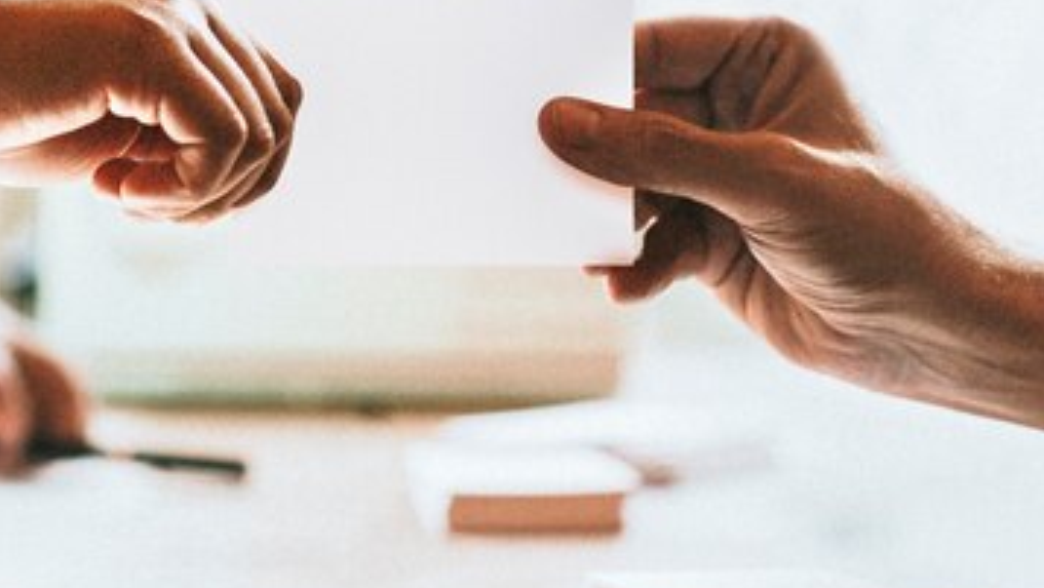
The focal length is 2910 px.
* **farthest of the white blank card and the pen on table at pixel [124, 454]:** The pen on table.
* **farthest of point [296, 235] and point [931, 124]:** Point [931, 124].
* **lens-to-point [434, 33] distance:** 665 millimetres.
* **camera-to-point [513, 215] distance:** 662 millimetres.
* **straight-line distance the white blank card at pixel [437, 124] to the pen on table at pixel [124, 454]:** 213 millimetres.
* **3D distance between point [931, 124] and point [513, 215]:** 378 millimetres.
